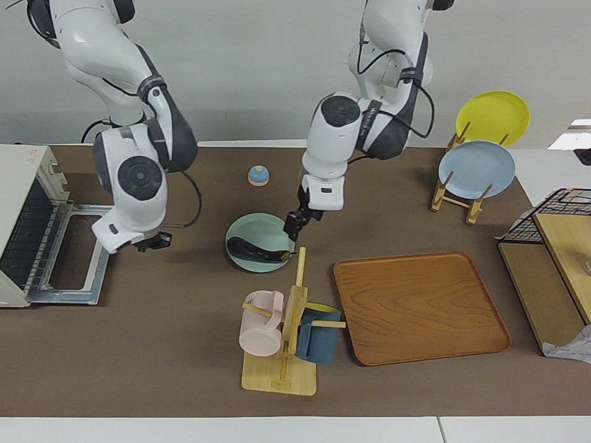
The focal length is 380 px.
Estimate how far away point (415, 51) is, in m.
0.72
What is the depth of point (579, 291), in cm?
79.7
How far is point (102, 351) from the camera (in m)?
0.86
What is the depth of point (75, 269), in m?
0.97
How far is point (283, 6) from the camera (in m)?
1.49
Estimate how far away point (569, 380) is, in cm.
84.5
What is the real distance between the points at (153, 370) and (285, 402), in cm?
29.5
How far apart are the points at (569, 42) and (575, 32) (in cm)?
5.2
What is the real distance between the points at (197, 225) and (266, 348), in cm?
46.3
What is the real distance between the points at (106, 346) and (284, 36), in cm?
136.6
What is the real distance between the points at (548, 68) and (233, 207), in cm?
170.9
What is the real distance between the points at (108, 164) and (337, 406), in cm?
65.9
